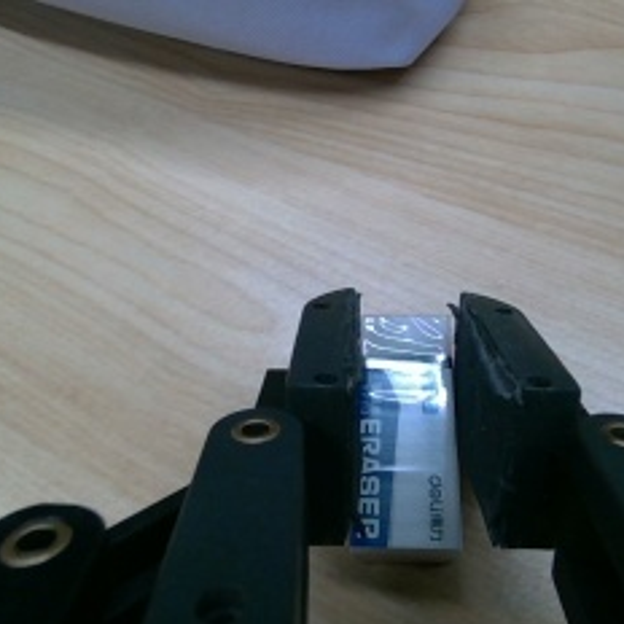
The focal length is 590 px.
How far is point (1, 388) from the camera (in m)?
0.121
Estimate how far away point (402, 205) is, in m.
0.141
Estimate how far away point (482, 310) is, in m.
0.092
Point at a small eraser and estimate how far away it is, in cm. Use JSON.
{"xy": [404, 523], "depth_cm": 7.8}
